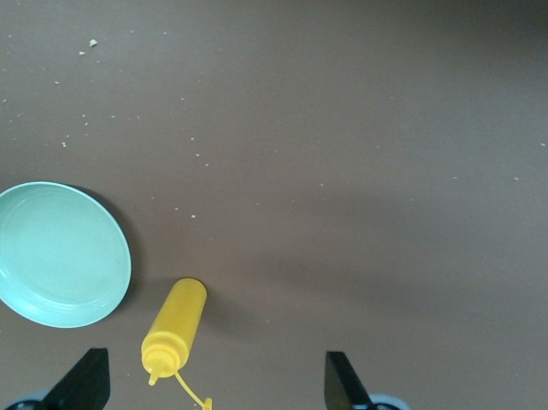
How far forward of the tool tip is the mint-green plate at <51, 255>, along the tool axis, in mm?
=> About 326 millimetres
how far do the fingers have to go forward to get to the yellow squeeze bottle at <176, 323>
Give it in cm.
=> About 21.8 centimetres
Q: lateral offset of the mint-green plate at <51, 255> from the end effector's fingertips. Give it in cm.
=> 24.3 centimetres left
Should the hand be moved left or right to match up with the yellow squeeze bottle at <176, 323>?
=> Left
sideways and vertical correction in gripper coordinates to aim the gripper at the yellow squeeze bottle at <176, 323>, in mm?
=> 59 millimetres left / 70 millimetres down
